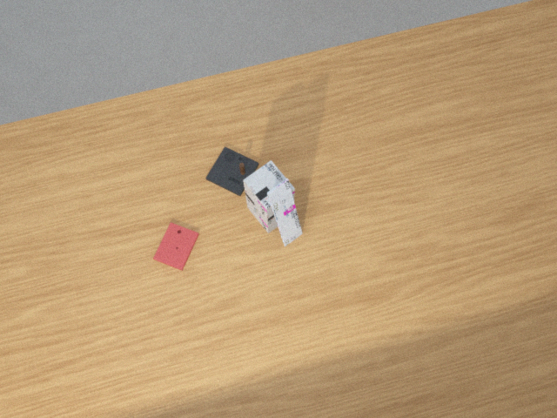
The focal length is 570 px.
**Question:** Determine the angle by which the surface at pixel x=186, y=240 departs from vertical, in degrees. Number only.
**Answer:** 90

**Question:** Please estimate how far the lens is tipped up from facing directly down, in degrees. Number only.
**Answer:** 20

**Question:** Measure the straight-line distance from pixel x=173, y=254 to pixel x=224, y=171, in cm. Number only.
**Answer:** 21

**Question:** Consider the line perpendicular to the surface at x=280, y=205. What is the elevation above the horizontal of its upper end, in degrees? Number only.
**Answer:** 15

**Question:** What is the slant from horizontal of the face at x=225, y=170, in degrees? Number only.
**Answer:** 0

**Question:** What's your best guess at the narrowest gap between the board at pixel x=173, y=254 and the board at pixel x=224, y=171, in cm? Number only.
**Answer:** 11

